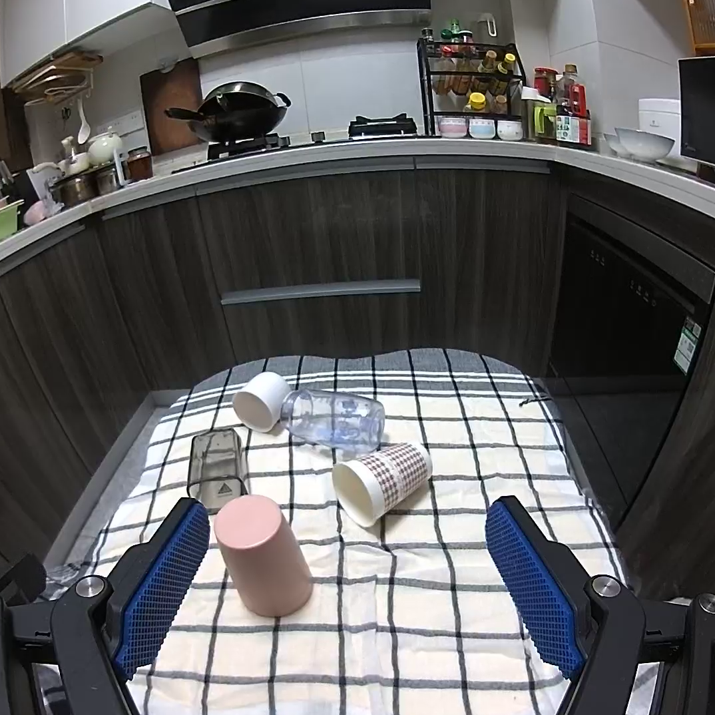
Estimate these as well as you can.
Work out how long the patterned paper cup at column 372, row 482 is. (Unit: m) about 0.107 m
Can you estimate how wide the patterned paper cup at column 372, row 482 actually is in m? about 0.060 m
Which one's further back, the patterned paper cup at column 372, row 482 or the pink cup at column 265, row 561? the patterned paper cup
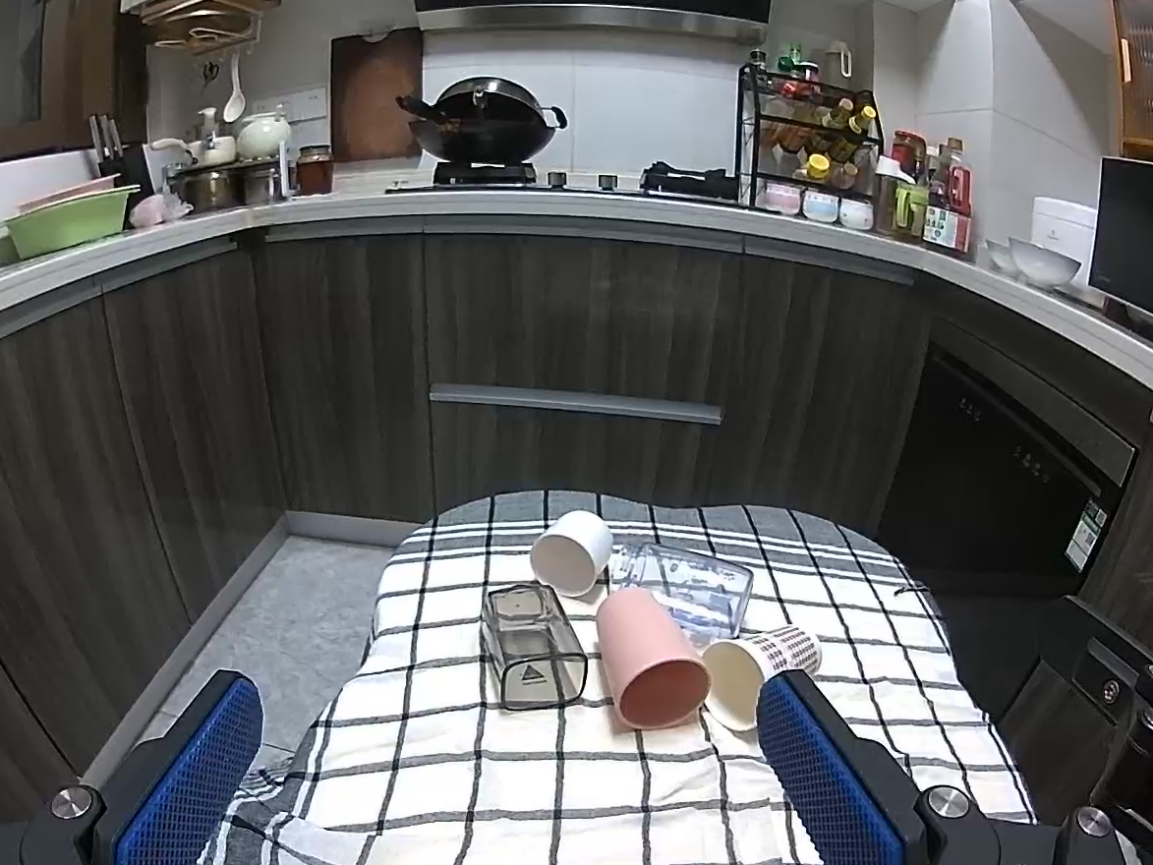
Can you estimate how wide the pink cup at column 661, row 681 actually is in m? about 0.068 m
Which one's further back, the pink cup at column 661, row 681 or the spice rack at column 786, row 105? the spice rack
